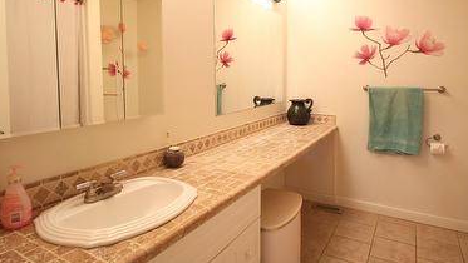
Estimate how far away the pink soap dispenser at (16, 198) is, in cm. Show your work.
Edge pixels: (16, 167), (16, 229)
Physical span ≈ 19.4 cm
Apparent span = 229 - 167 = 62 px
Focal length ≈ 280 px
Depth = focal length × physical span / apparent span = 280 × 19.4 / 62 = 87.6 cm
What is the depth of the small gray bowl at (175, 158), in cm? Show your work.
Edge pixels: (173, 145), (173, 168)
Physical span ≈ 11.9 cm
Apparent span = 168 - 145 = 23 px
Depth = focal length × physical span / apparent span = 280 × 11.9 / 23 = 144.9 cm
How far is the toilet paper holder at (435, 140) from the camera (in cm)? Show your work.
Edge pixels: (425, 141), (442, 138)
Physical span ≈ 14.5 cm
Apparent span = √((442 - 425)² + (141 - 138)²) = 17 px
Depth = focal length × physical span / apparent span = 280 × 14.5 / 17 = 238.8 cm
